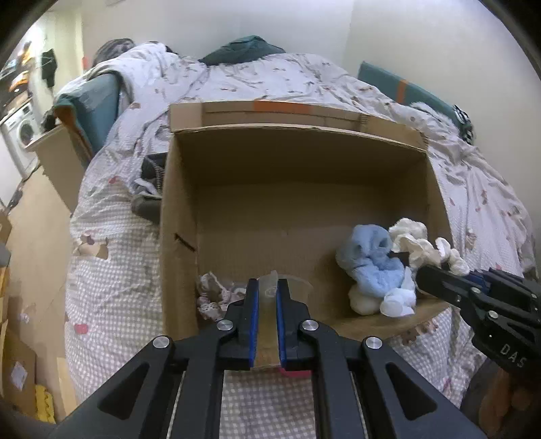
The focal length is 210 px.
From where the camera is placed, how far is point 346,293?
230mm

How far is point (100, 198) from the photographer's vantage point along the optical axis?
274 millimetres

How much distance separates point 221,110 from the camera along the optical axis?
293mm

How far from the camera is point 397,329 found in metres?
0.135

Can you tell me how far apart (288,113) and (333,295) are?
0.289 metres

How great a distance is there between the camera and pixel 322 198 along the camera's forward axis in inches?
10.34

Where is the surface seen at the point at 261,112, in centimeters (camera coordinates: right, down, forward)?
(-1.0, -19.4, 30.5)

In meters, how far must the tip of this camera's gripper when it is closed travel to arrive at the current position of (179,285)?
0.073

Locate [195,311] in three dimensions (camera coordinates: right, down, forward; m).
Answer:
(-0.071, 0.081, 0.186)

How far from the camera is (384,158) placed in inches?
8.12

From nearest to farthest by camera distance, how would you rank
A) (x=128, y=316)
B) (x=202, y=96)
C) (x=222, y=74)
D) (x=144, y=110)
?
(x=128, y=316) < (x=144, y=110) < (x=202, y=96) < (x=222, y=74)

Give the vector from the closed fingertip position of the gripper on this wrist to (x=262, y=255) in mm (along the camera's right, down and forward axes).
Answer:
(-6, -6, 103)

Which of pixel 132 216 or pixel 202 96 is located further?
pixel 202 96

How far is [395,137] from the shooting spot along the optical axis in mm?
244

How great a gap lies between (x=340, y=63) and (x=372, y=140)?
1764 mm

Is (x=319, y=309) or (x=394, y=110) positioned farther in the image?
(x=394, y=110)

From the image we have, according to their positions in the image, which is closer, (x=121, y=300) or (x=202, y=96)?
(x=121, y=300)

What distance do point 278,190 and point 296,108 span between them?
17.0cm

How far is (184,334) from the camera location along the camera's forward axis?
14.0 cm

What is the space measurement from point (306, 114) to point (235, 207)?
21.4 centimetres

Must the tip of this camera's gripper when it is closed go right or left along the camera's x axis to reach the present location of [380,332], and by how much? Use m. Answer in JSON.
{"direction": "right", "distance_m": 0.094}

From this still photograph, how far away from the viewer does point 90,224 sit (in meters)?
0.252

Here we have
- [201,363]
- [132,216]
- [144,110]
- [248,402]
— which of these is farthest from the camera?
[144,110]

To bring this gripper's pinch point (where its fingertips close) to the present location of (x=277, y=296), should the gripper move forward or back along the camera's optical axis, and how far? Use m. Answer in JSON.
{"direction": "back", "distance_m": 0.028}

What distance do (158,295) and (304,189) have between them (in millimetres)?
223

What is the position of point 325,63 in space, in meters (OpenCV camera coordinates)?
(0.376, -1.097, 1.015)
